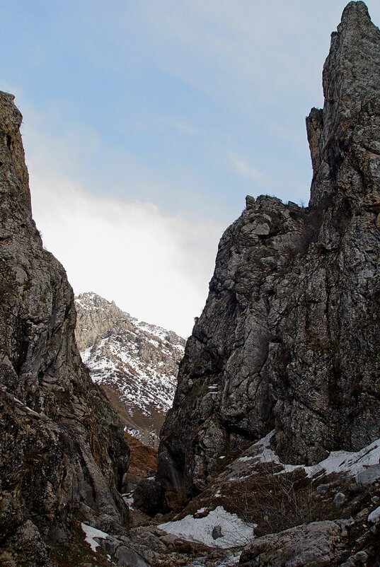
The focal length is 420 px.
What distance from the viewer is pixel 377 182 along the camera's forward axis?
3453 cm

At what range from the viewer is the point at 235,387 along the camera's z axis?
40.1 metres

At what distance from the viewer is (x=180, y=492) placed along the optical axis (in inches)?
1630

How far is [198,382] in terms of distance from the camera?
157 feet

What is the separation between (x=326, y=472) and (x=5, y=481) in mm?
18914

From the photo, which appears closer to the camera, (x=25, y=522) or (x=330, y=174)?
(x=25, y=522)

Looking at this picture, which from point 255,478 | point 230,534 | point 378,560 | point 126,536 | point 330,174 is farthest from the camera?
point 330,174

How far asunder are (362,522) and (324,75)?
198 feet

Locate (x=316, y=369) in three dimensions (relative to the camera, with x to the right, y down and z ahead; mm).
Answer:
(9257, 6283, 31016)

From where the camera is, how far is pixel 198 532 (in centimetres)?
2547

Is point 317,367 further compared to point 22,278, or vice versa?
point 317,367

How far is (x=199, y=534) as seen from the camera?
25219mm

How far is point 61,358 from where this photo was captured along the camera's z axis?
28.1 metres

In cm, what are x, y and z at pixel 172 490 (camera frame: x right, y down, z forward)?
(-178, 2077, 4259)

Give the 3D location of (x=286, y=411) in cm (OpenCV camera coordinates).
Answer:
(745, 988, 3284)

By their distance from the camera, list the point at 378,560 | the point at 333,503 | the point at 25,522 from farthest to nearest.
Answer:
1. the point at 333,503
2. the point at 25,522
3. the point at 378,560

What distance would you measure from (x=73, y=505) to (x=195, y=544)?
9.79 m

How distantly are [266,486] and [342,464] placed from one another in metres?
5.78

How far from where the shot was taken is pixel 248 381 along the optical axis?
39719 millimetres

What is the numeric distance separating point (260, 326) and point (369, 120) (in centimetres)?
2165

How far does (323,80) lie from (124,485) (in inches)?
2402

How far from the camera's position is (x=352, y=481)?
1731 cm

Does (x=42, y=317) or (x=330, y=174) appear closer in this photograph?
(x=42, y=317)
